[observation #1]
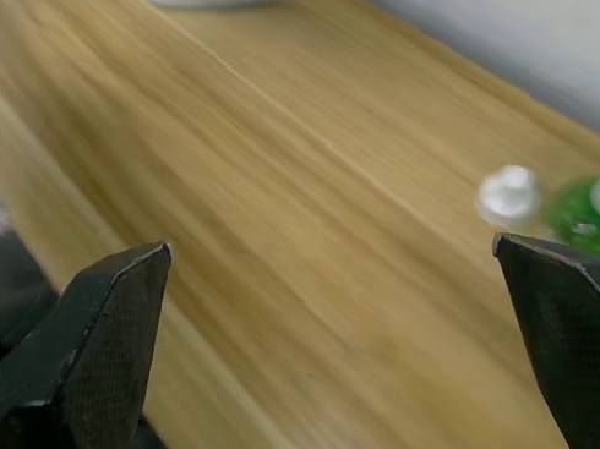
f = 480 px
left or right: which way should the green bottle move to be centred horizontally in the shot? left
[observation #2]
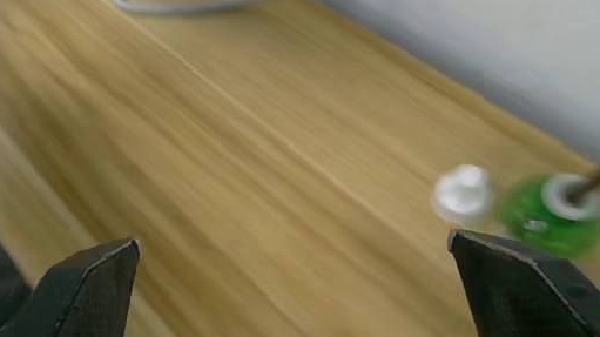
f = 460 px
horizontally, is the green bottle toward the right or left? right
